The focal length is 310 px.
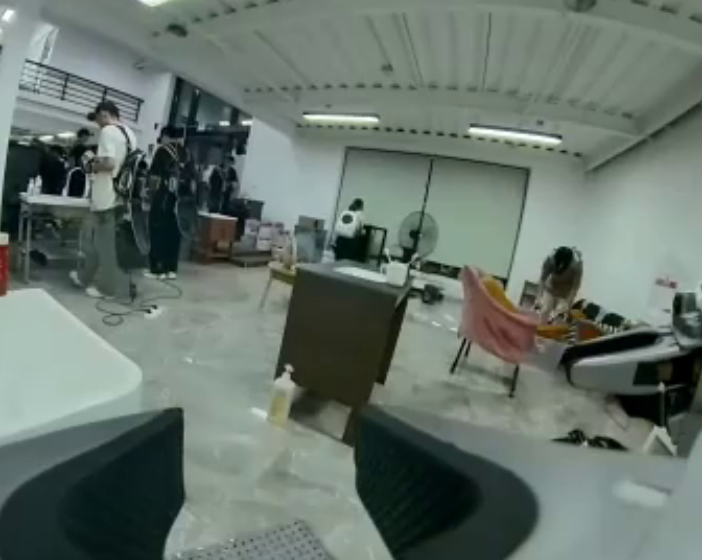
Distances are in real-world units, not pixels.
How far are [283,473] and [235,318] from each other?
1748mm

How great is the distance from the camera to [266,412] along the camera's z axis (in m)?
1.50

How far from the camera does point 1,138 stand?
1.47 metres

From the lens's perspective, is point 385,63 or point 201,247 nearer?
point 385,63

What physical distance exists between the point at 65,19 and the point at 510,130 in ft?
17.27

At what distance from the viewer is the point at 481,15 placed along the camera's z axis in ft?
6.99

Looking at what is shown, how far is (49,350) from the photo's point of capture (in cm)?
53.6

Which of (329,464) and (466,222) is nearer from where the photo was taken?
(329,464)

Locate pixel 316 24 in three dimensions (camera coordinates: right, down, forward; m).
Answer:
(-0.225, -2.496, 2.535)

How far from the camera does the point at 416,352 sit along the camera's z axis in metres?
2.93

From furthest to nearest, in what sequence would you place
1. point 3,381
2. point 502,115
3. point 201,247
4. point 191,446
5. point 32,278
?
point 201,247, point 502,115, point 32,278, point 191,446, point 3,381

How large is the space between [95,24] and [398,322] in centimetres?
402.9

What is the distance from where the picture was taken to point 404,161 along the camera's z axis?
520.5 centimetres

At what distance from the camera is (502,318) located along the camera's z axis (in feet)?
7.88

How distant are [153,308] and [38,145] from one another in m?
2.19

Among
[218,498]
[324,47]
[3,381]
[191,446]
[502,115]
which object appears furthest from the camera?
[502,115]

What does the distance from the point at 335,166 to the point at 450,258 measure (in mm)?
2558

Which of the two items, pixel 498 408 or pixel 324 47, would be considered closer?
pixel 498 408

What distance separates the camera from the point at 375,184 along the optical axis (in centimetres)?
534.2

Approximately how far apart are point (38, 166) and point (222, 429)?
3.17m

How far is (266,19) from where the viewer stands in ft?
7.31

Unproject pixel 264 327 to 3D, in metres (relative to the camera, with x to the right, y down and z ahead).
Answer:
(-0.733, 0.413, 2.624)

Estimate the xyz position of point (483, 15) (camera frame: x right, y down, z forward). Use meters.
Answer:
(1.221, -2.144, 2.132)
